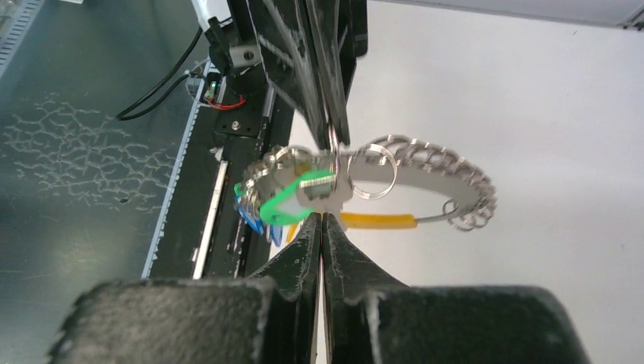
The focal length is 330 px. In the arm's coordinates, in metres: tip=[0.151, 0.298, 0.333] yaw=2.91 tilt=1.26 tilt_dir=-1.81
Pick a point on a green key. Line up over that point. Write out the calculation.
Green key: at (285, 201)
Going straight down, the gripper lands at: (321, 278)
Gap right in the image ~ -0.018 m
Gap up in the image ~ 0.010 m
Image right, in the arm's axes = (cos(yaw), sin(yaw)) = (cos(2.91), sin(2.91)) = (-0.973, 0.230)
Image up, in the arm's axes = (-sin(yaw), cos(yaw)) = (-0.230, -0.973)
Move = gap right * image right + gap up * image up = -0.018 * (-0.973, 0.230) + 0.010 * (-0.230, -0.973) = (0.015, -0.014) m
Goal = tip + move = (0.151, 0.298) + (0.015, -0.014) = (0.166, 0.284) m
Distance to move = sqrt(0.015**2 + (-0.014)**2) = 0.021 m
Lined up before moving (within 0.02 m)? 0.021 >= 0.02, so no
